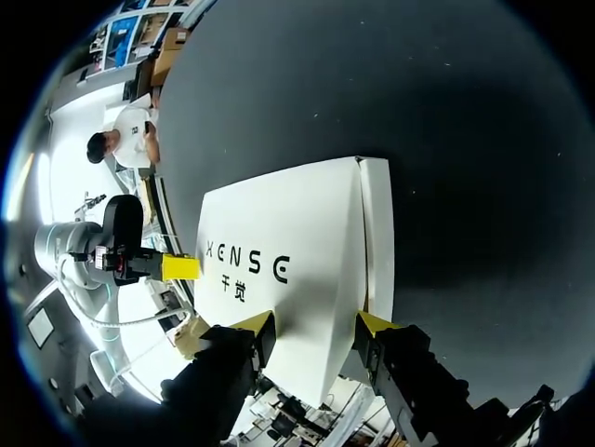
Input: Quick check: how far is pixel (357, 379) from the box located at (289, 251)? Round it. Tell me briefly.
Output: Measured in 3D, the distance from pixel (357, 379) to the box located at (289, 251) is 10 inches.
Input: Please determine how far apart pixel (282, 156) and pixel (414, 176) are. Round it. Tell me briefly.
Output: The distance from pixel (282, 156) to pixel (414, 176) is 4 inches.
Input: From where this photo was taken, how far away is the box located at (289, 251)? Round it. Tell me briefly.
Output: The distance between the lens and the box located at (289, 251) is 4 inches.
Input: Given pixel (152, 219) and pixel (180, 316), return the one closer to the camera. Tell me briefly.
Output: Of pixel (152, 219) and pixel (180, 316), the shallower in depth is pixel (152, 219).
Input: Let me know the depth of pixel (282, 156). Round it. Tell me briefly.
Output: Along the camera's viewing axis, pixel (282, 156) is 7 inches out.
